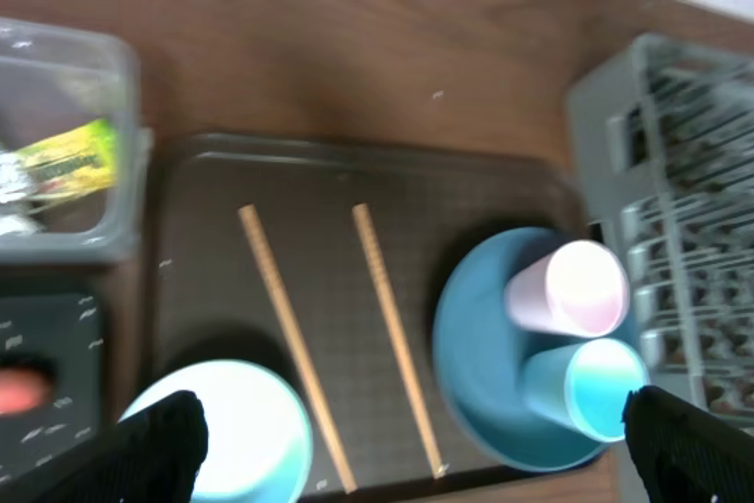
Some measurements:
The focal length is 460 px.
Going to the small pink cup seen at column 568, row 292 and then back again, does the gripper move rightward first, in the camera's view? yes
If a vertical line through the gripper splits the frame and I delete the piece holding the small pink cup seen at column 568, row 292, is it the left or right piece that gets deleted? right
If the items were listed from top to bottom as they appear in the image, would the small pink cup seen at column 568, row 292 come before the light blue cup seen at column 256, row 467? yes
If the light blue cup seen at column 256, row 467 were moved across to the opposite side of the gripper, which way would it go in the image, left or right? right
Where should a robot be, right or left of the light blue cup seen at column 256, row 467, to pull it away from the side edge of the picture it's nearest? right
